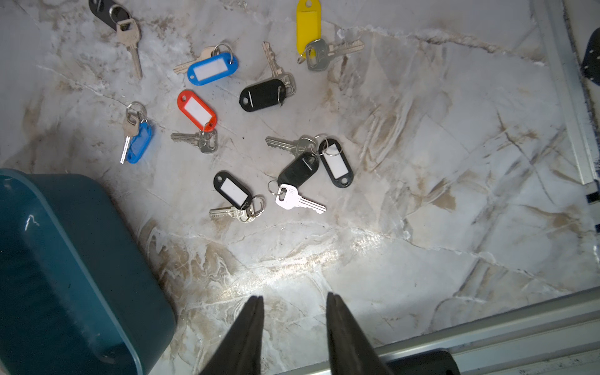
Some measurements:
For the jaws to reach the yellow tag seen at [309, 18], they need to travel ten millimetres to the right, one hundred thirty millimetres up and one hundred seventy-two millimetres forward.
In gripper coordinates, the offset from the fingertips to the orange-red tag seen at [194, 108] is one hundred six millimetres to the left, fifty-eight millimetres up and one hundred sixty-four millimetres forward.
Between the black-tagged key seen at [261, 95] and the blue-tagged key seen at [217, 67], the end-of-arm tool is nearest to the black-tagged key.
